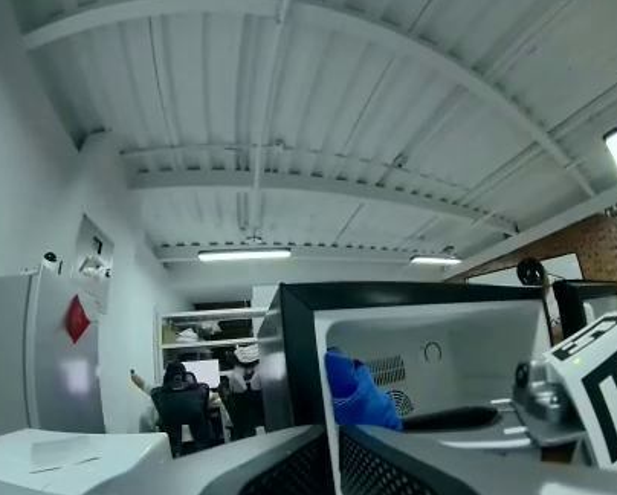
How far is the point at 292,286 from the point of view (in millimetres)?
156

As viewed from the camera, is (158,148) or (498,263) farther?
(498,263)

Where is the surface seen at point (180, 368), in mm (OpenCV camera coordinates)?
(-1209, 1046, 1794)

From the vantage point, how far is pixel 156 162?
2036 millimetres

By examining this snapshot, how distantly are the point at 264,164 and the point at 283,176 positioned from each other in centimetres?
22.2

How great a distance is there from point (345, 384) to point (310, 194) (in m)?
2.508

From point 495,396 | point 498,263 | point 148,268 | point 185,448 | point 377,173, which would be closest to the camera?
point 495,396

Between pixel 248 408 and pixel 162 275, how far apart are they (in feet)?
9.650

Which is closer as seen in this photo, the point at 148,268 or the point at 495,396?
the point at 495,396

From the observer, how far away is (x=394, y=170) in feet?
7.991

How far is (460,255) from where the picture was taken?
4.190 metres

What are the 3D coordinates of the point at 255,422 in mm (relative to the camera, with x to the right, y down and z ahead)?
(-403, 1191, 1294)

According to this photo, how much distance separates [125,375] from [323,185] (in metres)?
2.641

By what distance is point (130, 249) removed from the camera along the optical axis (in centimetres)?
201.5

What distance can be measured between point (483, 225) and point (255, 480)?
4.232 m

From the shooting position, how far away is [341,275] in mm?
4187

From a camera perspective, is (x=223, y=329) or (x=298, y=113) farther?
(x=223, y=329)

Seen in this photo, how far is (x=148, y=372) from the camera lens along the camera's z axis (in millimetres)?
2351

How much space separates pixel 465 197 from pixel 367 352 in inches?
131.27

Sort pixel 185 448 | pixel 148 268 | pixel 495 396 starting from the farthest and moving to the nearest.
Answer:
1. pixel 148 268
2. pixel 185 448
3. pixel 495 396

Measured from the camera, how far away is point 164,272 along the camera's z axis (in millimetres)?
3510

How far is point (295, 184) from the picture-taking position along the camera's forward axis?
2412 millimetres

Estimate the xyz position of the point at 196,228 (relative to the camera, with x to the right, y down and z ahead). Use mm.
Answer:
(-1528, -306, 3107)
